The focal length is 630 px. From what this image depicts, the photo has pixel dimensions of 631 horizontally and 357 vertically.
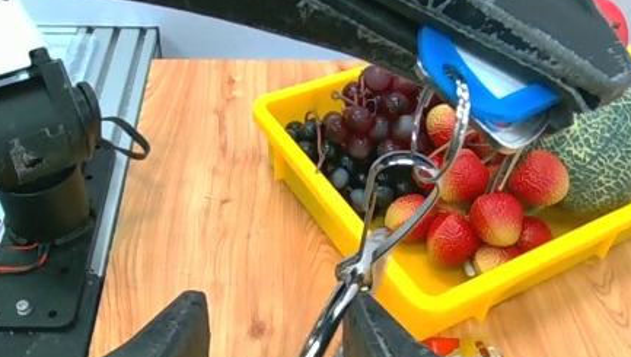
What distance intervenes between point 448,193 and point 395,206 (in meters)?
0.044

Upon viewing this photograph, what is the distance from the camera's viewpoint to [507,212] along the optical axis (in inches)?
17.23

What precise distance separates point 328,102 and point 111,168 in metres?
0.196

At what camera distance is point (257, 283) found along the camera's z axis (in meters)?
0.463

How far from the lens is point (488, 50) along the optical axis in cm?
10.5

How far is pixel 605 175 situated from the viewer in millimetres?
458

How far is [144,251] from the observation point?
1.570ft

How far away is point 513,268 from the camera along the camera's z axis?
1.342 feet

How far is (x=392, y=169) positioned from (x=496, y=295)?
12.9 cm

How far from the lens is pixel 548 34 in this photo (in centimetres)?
10.3

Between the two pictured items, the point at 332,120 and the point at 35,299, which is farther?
the point at 332,120

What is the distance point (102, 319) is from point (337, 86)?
27.2cm

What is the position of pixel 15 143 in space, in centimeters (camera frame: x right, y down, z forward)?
(-18.3, -2.1, 37.3)

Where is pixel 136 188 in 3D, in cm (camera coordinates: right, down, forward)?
(-15.4, 0.9, 52.9)

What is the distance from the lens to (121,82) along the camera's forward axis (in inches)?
25.16

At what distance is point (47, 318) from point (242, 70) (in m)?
0.346

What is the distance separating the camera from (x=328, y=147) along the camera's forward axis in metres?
0.495

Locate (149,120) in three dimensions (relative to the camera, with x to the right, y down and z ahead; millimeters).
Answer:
(-160, -55, 599)

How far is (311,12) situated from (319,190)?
35.2 centimetres

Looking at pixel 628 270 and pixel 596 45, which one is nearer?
pixel 596 45

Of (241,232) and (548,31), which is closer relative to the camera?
(548,31)

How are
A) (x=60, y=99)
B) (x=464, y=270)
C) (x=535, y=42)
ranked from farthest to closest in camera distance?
(x=464, y=270) → (x=60, y=99) → (x=535, y=42)

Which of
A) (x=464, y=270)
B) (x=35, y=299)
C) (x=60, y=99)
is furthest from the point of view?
(x=464, y=270)
